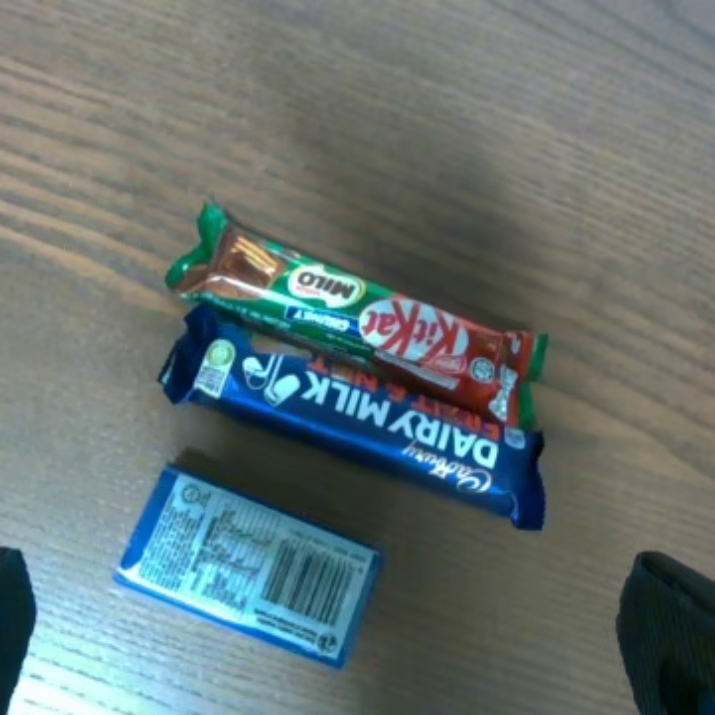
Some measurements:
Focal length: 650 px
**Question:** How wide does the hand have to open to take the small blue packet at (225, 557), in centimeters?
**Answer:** around 3.7 centimeters

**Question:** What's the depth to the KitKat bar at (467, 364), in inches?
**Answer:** around 9.1 inches

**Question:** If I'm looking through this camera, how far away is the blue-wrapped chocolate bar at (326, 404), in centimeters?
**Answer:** around 22.2 centimeters

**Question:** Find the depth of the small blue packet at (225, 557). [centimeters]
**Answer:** around 19.9 centimeters

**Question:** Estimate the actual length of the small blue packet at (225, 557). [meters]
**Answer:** around 0.075 meters

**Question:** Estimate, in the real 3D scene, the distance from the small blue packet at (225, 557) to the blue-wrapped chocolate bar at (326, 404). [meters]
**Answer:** around 0.060 meters

